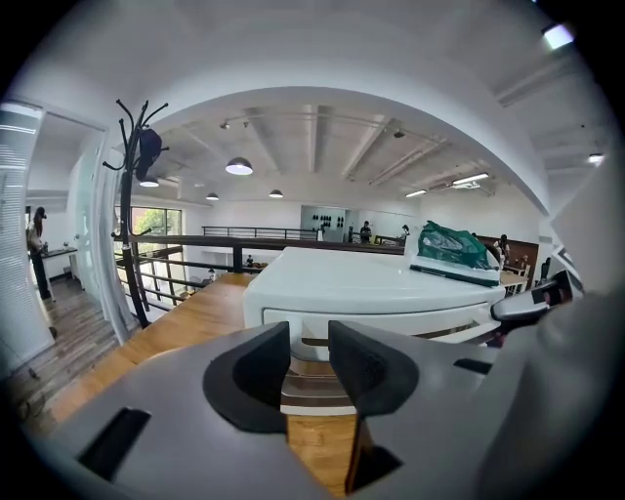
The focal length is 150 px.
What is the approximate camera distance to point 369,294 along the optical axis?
13.6 centimetres

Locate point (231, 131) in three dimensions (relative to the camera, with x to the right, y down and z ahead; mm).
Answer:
(-1975, -3018, 2876)

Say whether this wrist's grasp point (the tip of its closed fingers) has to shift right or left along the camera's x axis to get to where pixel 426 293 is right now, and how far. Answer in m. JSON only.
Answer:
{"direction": "right", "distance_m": 0.124}

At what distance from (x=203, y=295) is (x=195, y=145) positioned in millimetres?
4878

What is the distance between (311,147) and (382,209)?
12.673ft

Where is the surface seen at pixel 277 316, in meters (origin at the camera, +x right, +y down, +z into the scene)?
(-0.029, 0.062, 0.127)

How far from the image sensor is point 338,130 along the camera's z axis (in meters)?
3.094

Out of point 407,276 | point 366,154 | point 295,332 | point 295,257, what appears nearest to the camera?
point 295,332

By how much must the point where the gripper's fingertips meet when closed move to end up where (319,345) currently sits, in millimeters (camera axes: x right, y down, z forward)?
(2, 42, 21)

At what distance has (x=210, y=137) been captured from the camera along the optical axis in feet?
9.540

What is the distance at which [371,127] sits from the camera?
272.4 centimetres

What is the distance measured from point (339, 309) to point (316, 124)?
13.623 feet

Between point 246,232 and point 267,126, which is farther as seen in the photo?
point 246,232

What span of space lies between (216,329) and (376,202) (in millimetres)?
6590

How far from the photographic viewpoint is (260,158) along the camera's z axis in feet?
14.648

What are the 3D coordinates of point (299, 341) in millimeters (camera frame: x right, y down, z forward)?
(-10, 89, 129)

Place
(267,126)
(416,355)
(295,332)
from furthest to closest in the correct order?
(267,126)
(295,332)
(416,355)

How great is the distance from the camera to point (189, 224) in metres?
5.434

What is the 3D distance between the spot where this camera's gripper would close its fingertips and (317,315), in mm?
19

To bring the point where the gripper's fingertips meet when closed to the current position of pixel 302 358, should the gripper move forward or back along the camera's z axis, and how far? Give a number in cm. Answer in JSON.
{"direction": "forward", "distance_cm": 2.2}

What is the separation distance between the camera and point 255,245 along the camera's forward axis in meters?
0.969

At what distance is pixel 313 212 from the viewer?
20.989ft

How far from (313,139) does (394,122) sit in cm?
207.0

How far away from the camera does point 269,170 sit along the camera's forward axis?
17.681ft

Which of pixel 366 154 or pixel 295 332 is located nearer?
pixel 295 332

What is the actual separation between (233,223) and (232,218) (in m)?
0.230

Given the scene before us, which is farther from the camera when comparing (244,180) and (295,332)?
(244,180)
